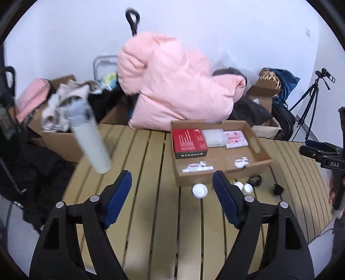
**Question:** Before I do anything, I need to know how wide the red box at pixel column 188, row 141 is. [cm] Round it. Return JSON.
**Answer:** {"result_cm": 11}

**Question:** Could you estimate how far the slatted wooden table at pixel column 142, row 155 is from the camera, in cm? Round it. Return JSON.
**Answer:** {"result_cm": 42}

